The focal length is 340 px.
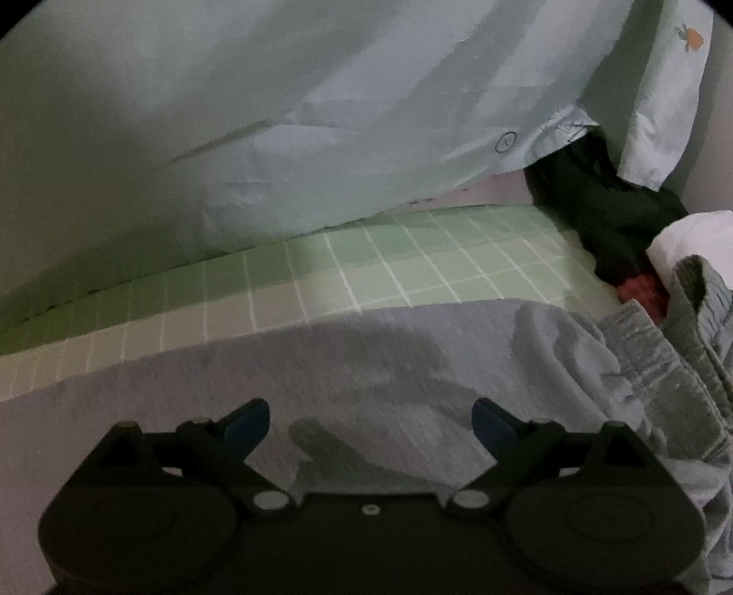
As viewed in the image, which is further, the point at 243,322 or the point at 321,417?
the point at 243,322

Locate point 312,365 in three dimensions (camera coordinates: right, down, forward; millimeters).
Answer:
(-39, 31, 213)

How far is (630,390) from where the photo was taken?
0.550ft

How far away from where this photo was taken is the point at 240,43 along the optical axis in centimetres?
13.2

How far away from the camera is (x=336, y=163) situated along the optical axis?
24.4 cm

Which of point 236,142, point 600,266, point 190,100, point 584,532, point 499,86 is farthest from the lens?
point 600,266

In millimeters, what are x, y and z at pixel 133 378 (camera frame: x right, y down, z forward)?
(-172, 44, 198)

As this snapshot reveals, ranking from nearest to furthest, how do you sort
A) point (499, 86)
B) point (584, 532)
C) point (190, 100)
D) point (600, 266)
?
point (584, 532), point (190, 100), point (499, 86), point (600, 266)

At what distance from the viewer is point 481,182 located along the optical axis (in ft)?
1.111

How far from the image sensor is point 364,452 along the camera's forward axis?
17.3 centimetres

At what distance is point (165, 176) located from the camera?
7.45 inches

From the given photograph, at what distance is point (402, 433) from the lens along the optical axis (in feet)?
0.597

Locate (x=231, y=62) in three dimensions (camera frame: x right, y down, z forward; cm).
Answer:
(-8.0, -14.3, 14.1)

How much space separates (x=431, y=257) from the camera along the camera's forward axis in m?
0.293

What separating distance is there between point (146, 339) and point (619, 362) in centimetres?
34.3

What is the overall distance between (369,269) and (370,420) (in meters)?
0.133

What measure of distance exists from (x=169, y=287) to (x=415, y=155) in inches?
9.41

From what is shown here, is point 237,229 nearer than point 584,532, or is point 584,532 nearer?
point 584,532

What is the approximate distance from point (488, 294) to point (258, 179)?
7.86 inches

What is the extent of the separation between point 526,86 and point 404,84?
0.126 metres

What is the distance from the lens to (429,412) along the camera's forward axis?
0.192 meters

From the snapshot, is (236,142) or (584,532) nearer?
(584,532)

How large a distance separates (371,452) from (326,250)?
18.2 cm
